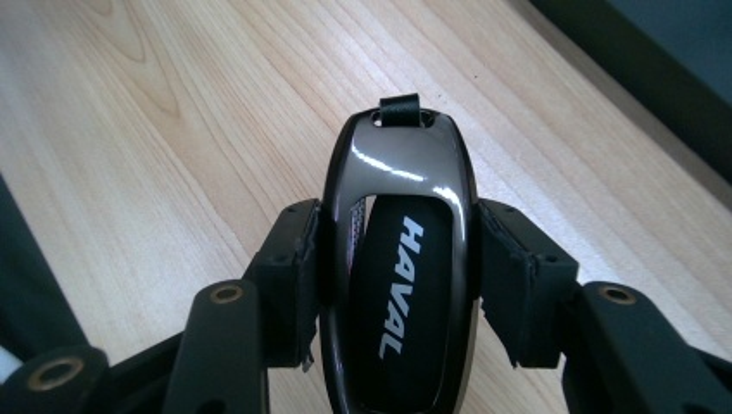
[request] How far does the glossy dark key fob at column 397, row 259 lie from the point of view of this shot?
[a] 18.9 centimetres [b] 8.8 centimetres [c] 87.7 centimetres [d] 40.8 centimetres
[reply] [b] 8.8 centimetres
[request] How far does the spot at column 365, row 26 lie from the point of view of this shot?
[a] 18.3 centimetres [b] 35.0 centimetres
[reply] [a] 18.3 centimetres
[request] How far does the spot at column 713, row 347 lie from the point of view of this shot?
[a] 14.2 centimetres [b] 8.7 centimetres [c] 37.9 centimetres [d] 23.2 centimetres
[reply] [a] 14.2 centimetres
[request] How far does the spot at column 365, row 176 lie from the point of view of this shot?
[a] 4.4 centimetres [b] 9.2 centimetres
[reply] [b] 9.2 centimetres
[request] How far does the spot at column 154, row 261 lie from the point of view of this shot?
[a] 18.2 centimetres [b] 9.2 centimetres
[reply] [a] 18.2 centimetres
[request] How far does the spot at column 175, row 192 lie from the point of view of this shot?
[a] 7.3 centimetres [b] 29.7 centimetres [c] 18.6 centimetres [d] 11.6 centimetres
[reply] [c] 18.6 centimetres
